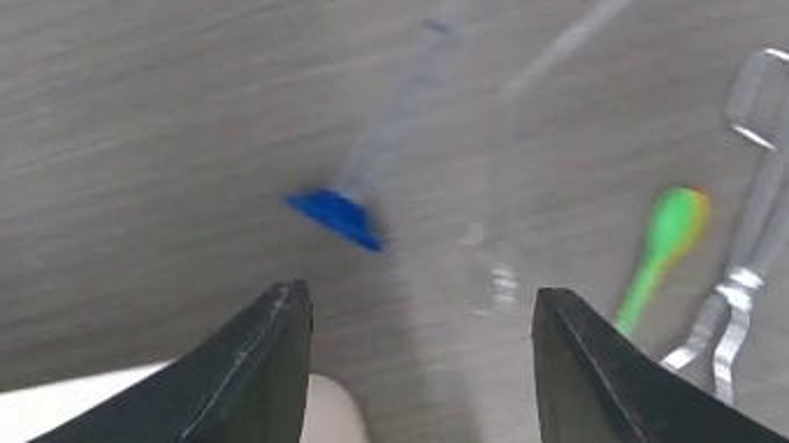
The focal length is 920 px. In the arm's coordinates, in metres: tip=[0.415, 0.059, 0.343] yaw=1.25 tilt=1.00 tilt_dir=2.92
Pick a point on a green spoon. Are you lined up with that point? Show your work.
Green spoon: at (681, 214)
Spot straight below the gripper: (527, 305)
Error right in the image: about 0.078 m
Error up in the image: about 0.045 m
Image right, in the arm's axes = (cos(yaw), sin(yaw)) = (cos(1.25), sin(1.25)) = (0.315, 0.949)
Image up, in the arm's axes = (-sin(yaw), cos(yaw)) = (-0.949, 0.315)
Move = error right * image right + error up * image up = 0.078 * (0.315, 0.949) + 0.045 * (-0.949, 0.315) = (-0.018, 0.088) m
Goal = tip + move = (0.415, 0.059) + (-0.018, 0.088) = (0.397, 0.147) m
Distance to move = sqrt((-0.018)^2 + 0.088^2) = 0.090 m
Lined up (within 0.02 m)? 0.090 >= 0.02, so no
